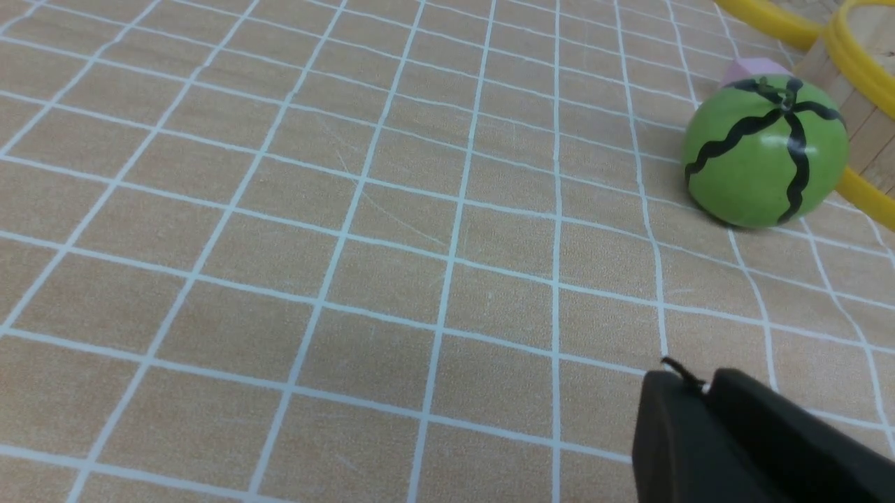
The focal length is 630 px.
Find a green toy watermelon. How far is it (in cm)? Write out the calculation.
Location: (765, 142)
Edge pixels: (744, 80), (784, 222)
Size in pixels = √((784 - 744)² + (222 - 80)²) = 148 px
True size ≈ 7.1 cm
Distance = focal length · true size / size in pixels = 630 · 7.1 / 148 = 30.2 cm
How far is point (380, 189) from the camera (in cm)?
29.4
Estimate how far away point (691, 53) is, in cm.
48.0
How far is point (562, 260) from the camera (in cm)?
28.9
